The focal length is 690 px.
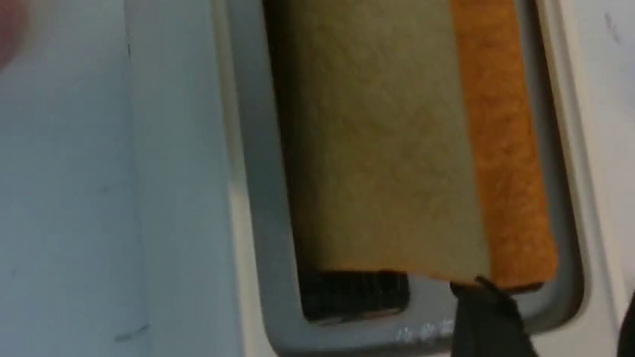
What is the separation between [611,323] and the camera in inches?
7.76

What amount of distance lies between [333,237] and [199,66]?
5.9cm

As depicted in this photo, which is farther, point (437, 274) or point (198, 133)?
point (198, 133)

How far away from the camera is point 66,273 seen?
1.039 ft

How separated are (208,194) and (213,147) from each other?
0.043 ft

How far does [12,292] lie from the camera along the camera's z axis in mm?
309

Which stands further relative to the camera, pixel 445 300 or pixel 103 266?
pixel 103 266

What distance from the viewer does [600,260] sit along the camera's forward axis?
0.20m

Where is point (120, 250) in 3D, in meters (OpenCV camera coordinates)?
(-0.093, 0.034, 0.325)

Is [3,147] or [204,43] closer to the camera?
[204,43]

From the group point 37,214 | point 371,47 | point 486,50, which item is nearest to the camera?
point 486,50

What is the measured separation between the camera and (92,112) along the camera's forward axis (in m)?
0.33

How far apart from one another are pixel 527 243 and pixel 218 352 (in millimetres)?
85

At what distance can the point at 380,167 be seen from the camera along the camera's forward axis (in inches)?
6.56

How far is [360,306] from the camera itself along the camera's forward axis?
18.2 centimetres

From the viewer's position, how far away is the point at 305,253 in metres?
0.18

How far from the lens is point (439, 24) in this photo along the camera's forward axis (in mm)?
147

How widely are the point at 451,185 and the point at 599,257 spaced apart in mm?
75

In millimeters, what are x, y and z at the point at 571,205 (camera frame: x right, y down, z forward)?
(72, 8, 201)

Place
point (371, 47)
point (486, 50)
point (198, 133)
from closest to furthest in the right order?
point (486, 50) < point (371, 47) < point (198, 133)

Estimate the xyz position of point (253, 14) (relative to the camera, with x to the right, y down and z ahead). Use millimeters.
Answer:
(-17, -45, 188)

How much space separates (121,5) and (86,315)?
0.15 m

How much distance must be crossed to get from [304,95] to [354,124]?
23mm
